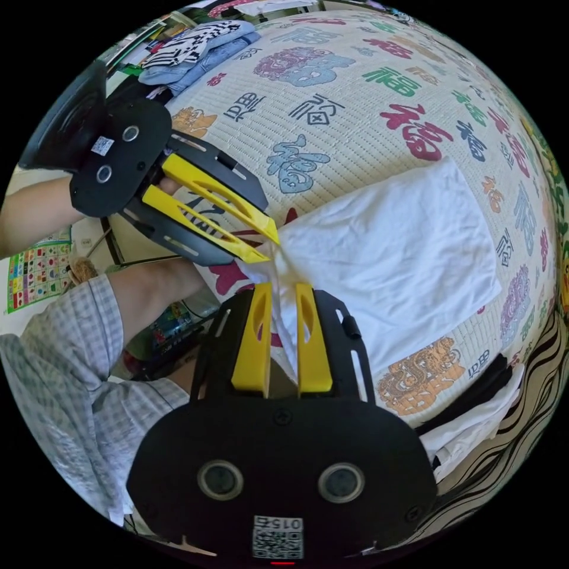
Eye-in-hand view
What is the range offset of the surface at (273, 184) behind the surface at (417, 220)? Reply in plain English.
Answer: About 2.3 inches further away.
What is the range offset of the surface at (320, 183) behind the surface at (377, 243)? Reply in plain English.
Answer: About 1.3 inches further away.
What is the range offset of the surface at (275, 252) behind the surface at (378, 232)? Reply in plain English.
Answer: About 1.1 inches further away.
